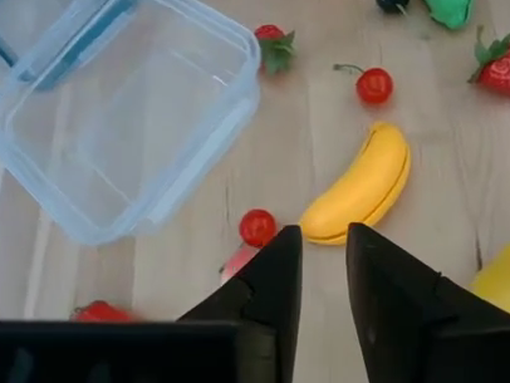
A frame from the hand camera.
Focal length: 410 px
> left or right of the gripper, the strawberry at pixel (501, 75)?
Right.
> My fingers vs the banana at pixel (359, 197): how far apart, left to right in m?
0.033 meters to the right.
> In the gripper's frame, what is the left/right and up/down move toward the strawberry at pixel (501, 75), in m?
0.126 meters to the right, 0.027 meters up.
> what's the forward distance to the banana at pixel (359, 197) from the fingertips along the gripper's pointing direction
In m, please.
0.129 meters.
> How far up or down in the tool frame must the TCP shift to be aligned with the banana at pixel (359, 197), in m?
0.041 meters down.
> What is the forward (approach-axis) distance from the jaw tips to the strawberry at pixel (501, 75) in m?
0.167 meters.
